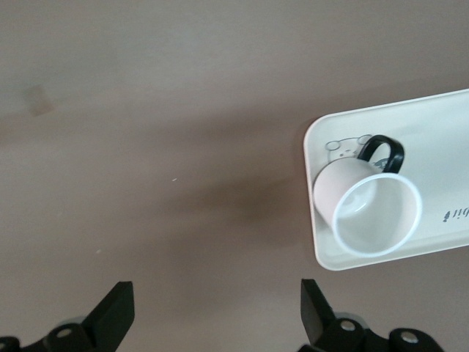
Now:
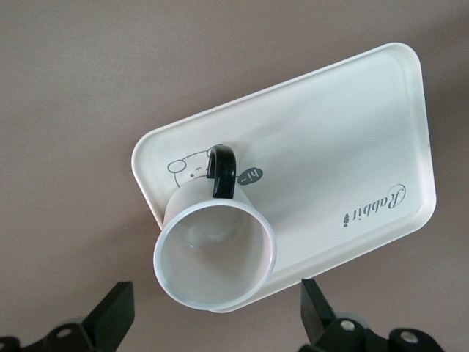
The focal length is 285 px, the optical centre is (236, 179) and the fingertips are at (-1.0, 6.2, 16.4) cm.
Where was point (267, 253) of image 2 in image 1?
[408, 221]
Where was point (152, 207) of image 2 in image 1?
[309, 172]
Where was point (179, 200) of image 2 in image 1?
[347, 170]
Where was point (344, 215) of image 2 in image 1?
[446, 212]
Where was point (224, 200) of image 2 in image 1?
[396, 175]
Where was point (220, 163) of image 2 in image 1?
[393, 147]
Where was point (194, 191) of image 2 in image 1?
[358, 166]
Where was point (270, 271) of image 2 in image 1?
[410, 235]
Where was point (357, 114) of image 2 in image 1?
out of view
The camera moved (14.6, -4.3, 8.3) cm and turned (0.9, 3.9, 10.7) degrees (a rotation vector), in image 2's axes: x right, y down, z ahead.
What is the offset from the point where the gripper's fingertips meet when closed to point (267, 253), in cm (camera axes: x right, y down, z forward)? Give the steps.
In image 1: (408, 221)
Lens distortion: small
Corrected for the turn = (408, 221) rotated by (-0.9, -3.9, -10.7) degrees = (388, 194)
Parallax in x = 388 - 267 = 121 px
Pixels from centre = 388 - 236 = 152 px
Depth = (focal length * move right - pixels from centre * move ahead) / parallax = (285 * 14.6 - 152 * 8.3) / 121 = (4161 - 1261.6) / 121 = 2899.4 / 121 = 24.0 cm
Right of the camera = (x - centre x) * depth / focal length = (267 - 236) * 24.0 / 285 = 2.6 cm
Down from the camera = (y - centre y) * depth / focal length = (253 - 179) * 24.0 / 285 = 6.2 cm
From the fingertips = (right, down, depth) - fingertips = (2.6, 6.2, 24.0) - (-1.0, 6.2, 16.4) = (3.6, 0.0, 7.6) cm
Is that point where the fingertips would close? no
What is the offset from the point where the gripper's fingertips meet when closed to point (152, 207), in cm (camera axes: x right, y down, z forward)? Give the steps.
In image 1: (309, 172)
Lens distortion: small
Corrected for the turn = (309, 172) rotated by (-0.9, -3.9, -10.7) degrees = (287, 165)
Parallax in x = 287 - 152 = 135 px
Pixels from centre = 287 - 236 = 51 px
Depth = (focal length * move right - pixels from centre * move ahead) / parallax = (285 * 14.6 - 51 * 8.3) / 135 = (4161 - 423.3) / 135 = 3737.7 / 135 = 27.7 cm
Right of the camera = (x - centre x) * depth / focal length = (152 - 236) * 27.7 / 285 = -8.2 cm
Down from the camera = (y - centre y) * depth / focal length = (207 - 179) * 27.7 / 285 = 2.7 cm
From the fingertips = (right, down, depth) - fingertips = (-8.2, 2.7, 27.7) - (-1.0, 6.2, 16.4) = (-7.2, -3.5, 11.3) cm
Is that point where the fingertips would close? no
